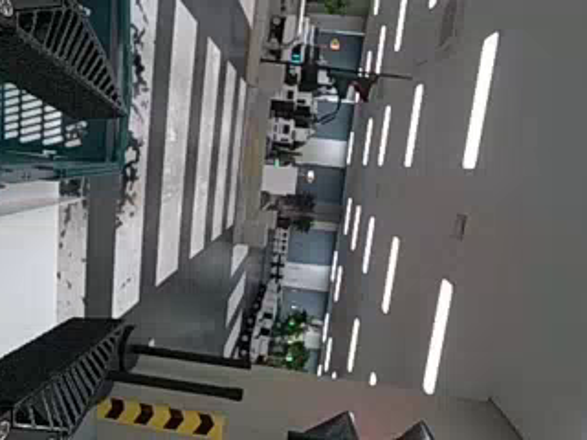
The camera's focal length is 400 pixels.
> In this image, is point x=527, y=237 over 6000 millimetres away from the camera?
no
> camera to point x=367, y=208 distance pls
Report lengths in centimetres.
Approximately 949.4 centimetres.
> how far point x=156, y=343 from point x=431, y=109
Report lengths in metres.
It's about 4.509 metres.
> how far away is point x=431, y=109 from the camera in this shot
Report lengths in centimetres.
I'd estimate 548.2 centimetres.
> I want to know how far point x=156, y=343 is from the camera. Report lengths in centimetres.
336.9 centimetres from the camera.
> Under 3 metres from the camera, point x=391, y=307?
no
